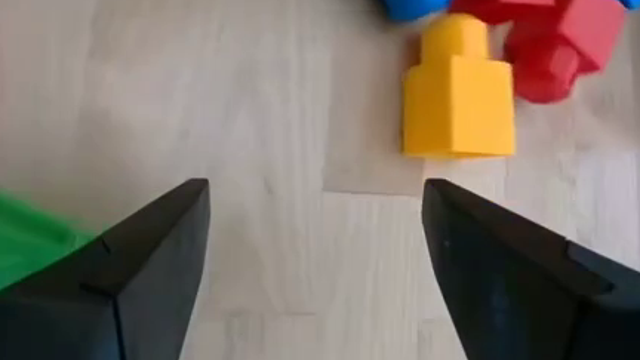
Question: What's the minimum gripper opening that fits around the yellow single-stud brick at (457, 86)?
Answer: around 4.2 centimetres

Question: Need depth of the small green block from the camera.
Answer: around 12.2 centimetres

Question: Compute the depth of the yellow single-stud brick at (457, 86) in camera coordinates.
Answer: around 18.1 centimetres

